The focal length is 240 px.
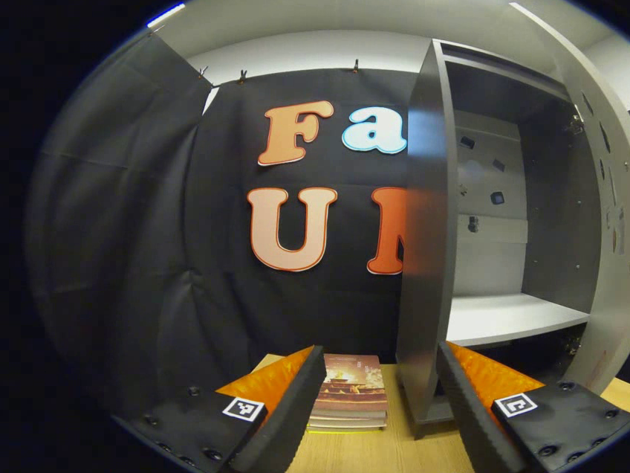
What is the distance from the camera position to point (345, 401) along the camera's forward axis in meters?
0.36

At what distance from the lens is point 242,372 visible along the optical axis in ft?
2.59

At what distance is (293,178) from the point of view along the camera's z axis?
2.518 ft

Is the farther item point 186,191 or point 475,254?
point 186,191

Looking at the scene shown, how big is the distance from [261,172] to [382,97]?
556 mm

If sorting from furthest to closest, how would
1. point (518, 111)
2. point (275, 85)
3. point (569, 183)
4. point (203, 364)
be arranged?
1. point (275, 85)
2. point (203, 364)
3. point (518, 111)
4. point (569, 183)

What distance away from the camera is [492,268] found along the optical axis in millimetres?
480

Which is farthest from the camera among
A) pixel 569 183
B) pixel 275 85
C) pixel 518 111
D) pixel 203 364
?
pixel 275 85

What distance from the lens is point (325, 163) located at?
2.468ft

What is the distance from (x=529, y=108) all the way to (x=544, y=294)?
1.853 feet

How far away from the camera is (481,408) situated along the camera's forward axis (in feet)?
0.17

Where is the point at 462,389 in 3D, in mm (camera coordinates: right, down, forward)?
(61, 81, 72)

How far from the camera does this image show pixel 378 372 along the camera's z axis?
474mm

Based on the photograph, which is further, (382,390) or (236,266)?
(236,266)

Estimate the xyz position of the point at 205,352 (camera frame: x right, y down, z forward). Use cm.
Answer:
(-45.6, 48.3, 75.1)

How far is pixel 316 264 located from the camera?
737 mm

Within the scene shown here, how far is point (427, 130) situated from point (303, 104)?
60.5 centimetres

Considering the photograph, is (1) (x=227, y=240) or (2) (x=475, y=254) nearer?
(2) (x=475, y=254)

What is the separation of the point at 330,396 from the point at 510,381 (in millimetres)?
444

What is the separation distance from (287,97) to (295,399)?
1009 millimetres

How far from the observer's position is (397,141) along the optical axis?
71.4 centimetres

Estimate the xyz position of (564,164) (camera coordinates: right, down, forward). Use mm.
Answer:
(547, -202, 289)

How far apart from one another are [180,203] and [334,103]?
0.70 m
